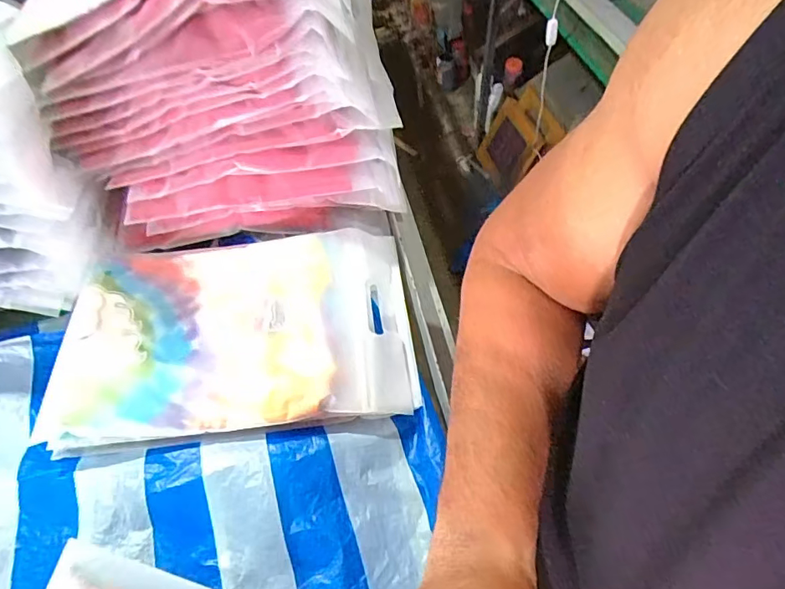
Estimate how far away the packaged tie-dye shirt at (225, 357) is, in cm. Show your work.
Endpoints: (32, 433), (421, 386)
Physical size: about 43.8 cm
Apparent size = sqrt((421 - 32)^2 + (433 - 386)^2) = 392 px
Focal length: about 500 px
Depth = focal length * physical size / apparent size = 500 * 43.8 / 392 = 55.9 cm
